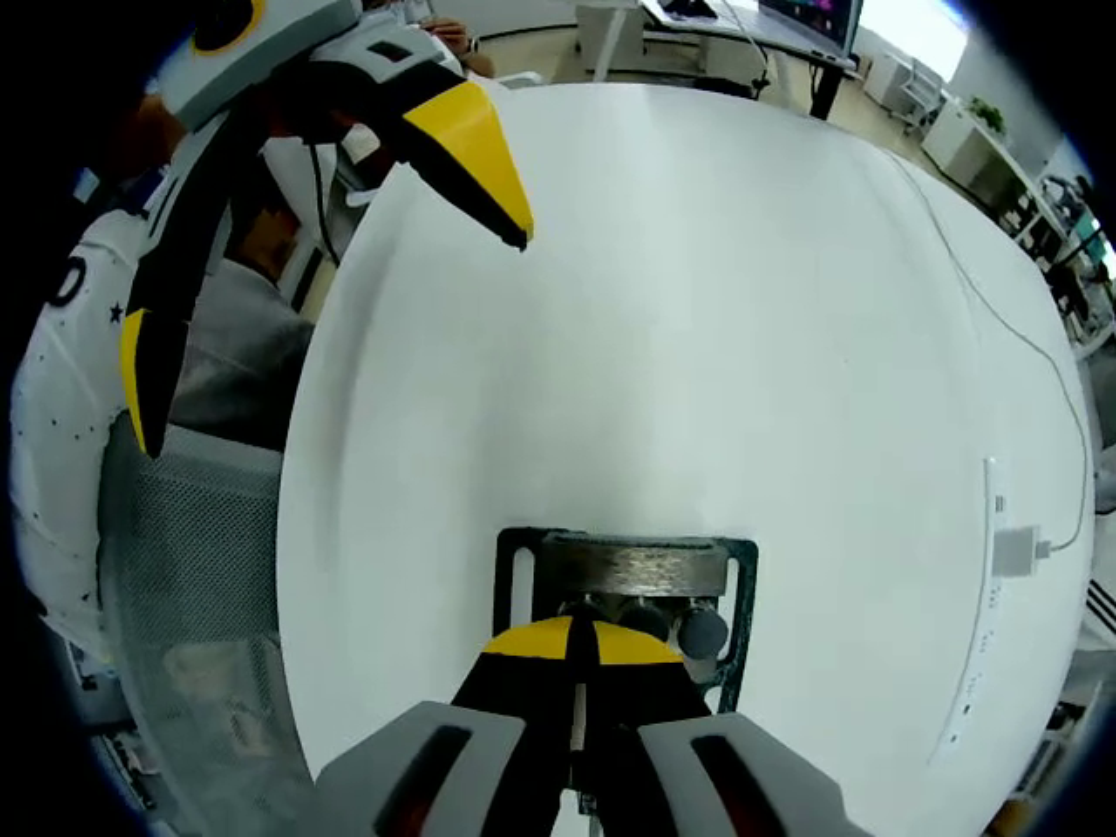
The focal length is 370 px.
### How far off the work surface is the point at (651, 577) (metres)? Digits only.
0.043

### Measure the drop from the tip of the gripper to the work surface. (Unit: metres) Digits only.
0.059

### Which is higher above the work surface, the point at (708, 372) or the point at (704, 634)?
point at (704, 634)

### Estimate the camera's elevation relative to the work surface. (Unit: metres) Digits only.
0.194

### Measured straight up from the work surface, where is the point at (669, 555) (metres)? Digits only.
0.042

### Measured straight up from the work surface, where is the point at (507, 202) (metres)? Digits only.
0.142

